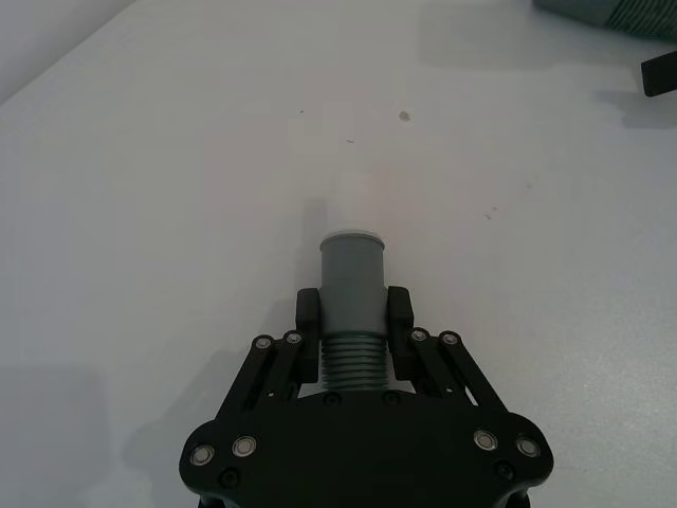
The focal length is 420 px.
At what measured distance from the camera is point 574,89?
9.03 inches

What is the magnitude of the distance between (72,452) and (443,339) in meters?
0.156

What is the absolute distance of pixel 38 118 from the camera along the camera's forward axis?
23.2cm

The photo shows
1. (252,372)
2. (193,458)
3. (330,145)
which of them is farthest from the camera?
(330,145)

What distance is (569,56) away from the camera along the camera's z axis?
238 millimetres

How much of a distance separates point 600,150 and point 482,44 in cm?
9.0

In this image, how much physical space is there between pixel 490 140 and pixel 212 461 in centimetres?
19.6

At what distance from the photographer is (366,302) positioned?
15.6 cm

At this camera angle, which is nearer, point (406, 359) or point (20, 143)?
point (406, 359)

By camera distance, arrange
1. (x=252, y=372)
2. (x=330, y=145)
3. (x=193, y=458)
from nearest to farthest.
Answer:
1. (x=193, y=458)
2. (x=252, y=372)
3. (x=330, y=145)

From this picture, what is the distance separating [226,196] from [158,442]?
0.380 ft

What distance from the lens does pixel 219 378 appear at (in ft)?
0.590

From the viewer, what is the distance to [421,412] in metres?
0.106

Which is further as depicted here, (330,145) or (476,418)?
(330,145)

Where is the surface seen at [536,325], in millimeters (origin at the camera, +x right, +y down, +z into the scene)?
(88, 31, 183)

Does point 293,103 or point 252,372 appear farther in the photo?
point 293,103

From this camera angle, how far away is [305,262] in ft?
0.648

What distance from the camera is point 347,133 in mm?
221

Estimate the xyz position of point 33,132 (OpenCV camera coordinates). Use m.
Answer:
(-0.168, -0.068, 0.228)

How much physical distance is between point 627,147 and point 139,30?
0.288 meters

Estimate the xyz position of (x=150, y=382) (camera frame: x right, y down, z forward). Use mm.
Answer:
(-81, 55, 179)

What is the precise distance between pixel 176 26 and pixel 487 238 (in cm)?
22.1

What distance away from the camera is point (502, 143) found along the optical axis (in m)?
0.217
